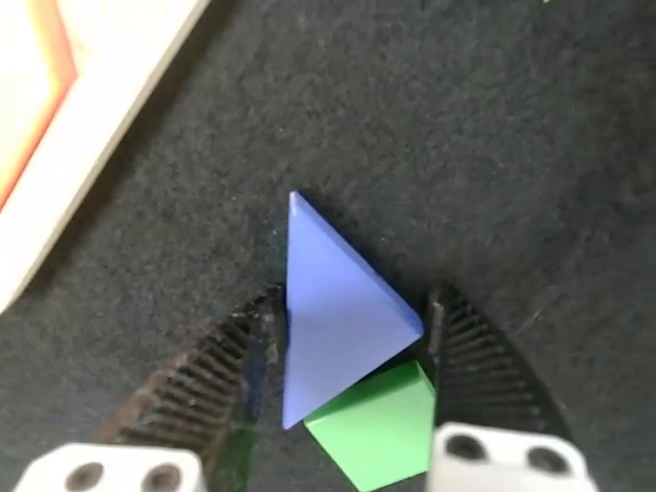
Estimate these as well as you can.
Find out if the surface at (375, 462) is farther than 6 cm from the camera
Yes.
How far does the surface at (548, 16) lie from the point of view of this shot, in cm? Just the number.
9.0
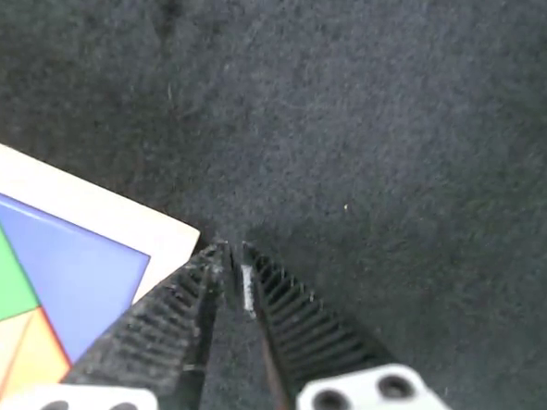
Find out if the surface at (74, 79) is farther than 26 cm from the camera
No.
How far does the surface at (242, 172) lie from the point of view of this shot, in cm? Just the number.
12.7
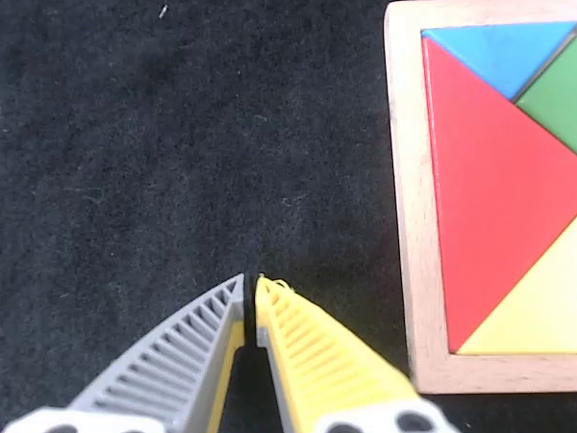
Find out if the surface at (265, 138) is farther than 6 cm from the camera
Yes.
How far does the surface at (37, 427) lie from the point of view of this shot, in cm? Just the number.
6.8
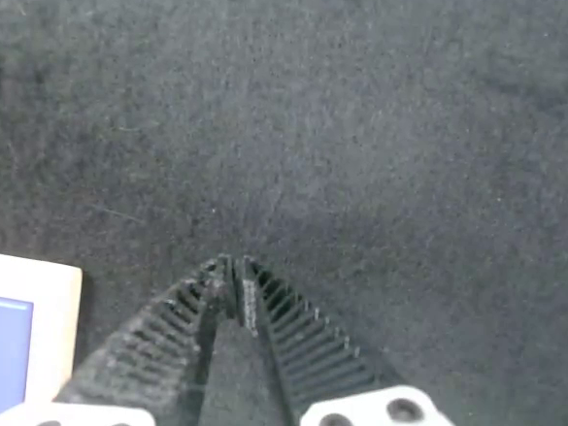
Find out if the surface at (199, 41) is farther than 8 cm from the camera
Yes.
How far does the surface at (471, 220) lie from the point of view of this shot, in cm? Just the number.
14.1
